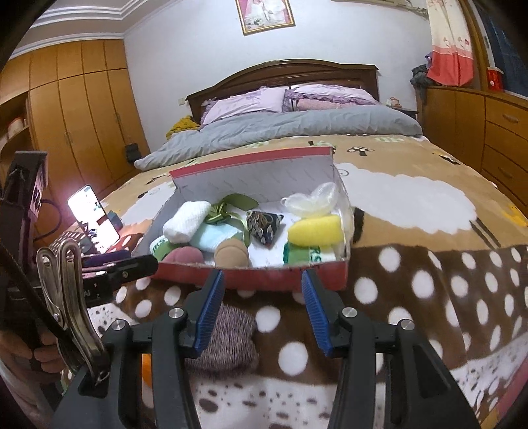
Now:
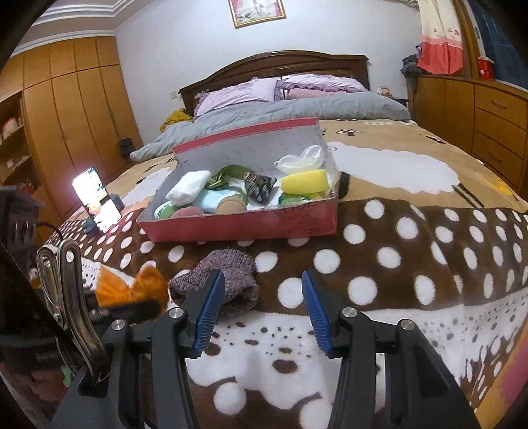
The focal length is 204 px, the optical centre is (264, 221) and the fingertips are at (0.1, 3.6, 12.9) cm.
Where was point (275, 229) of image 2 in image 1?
[279, 284]
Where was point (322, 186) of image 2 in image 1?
[335, 238]
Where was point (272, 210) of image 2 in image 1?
[277, 269]
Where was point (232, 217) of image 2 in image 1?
[232, 271]
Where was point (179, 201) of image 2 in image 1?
[174, 239]
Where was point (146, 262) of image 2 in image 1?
[141, 301]
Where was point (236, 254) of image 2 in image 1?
[235, 314]
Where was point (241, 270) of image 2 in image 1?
[240, 335]
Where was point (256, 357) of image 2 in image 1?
[253, 419]
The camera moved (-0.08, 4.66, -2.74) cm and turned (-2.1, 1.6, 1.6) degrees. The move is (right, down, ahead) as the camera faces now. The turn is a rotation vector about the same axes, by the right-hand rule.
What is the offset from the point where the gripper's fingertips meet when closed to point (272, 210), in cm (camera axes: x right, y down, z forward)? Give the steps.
In image 1: (277, 269)
Lens distortion: small
Corrected for the turn = (277, 269) rotated by (2.1, -1.6, -1.6) degrees = (272, 261)
Disparity in y = 261 − 210 = 51 px
Pixels from centre = 261 − 221 = 40 px
Depth = (focal length × move down − pixels from centre × move ahead) ÷ disparity = (204 × 4.66 − 40 × (-2.74)) ÷ 51 = (950.64 − (-109.6)) ÷ 51 = 1060.24 ÷ 51 = 20.8 cm
Right of the camera = (x − centre x) × depth ÷ focal length = (272 − 264) × 20.8 ÷ 204 = 0.8 cm
Down from the camera = (y − centre y) × depth ÷ focal length = (210 − 221) × 20.8 ÷ 204 = -1.1 cm
From the fingertips = (right, down, depth) − fingertips = (0.8, -1.1, 20.8) − (0.1, 3.6, 12.9) = (0.7, -4.7, 7.9) cm
Is that point where the fingertips would close? no
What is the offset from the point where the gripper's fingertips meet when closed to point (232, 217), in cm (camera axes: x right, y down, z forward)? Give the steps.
In image 1: (232, 271)
Lens distortion: small
Corrected for the turn = (232, 271) rotated by (2.1, -1.6, -1.6) degrees = (228, 264)
Disparity in y = 264 − 217 = 47 px
Pixels from centre = 264 − 221 = 43 px
Depth = (focal length × move down − pixels from centre × move ahead) ÷ disparity = (204 × 4.66 − 43 × (-2.74)) ÷ 47 = (950.64 − (-117.82)) ÷ 47 = 1068.46 ÷ 47 = 22.7 cm
Right of the camera = (x − centre x) × depth ÷ focal length = (232 − 264) × 22.7 ÷ 204 = -3.6 cm
Down from the camera = (y − centre y) × depth ÷ focal length = (217 − 221) × 22.7 ÷ 204 = -0.4 cm
From the fingertips = (right, down, depth) − fingertips = (-3.6, -0.4, 22.7) − (0.1, 3.6, 12.9) = (-3.7, -4.0, 9.8) cm
Is that point where the fingertips would close? no
